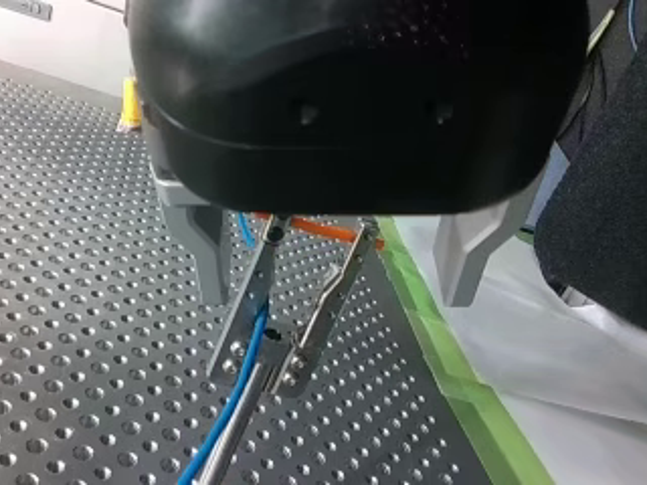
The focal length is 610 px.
Q: Please report how much more distance separates the camera from pixel (55, 122) than from the metal forked clip near (249, 298). [inches] Tell me briefly.
A: by 17.1 inches
Q: I'd like the distance from the camera to pixel (146, 195). [inches] Tell me briefly.
A: 21.3 inches, roughly.
Q: For this photo, is pixel (94, 192) or pixel (571, 271) closer to the camera? Tell me briefly.
A: Should be pixel (94, 192).
Q: In this picture, how far from the camera is pixel (589, 249) (inches)? Tell me briefly.
A: Roughly 32.3 inches from the viewpoint.
Q: Estimate how far from the lens pixel (282, 364) is. [inches] Tell me briefly.
A: Its depth is about 7.5 inches.
Q: From pixel (282, 364), how far is pixel (623, 417) (inches)? Tell me briefly.
A: Approximately 17.2 inches.
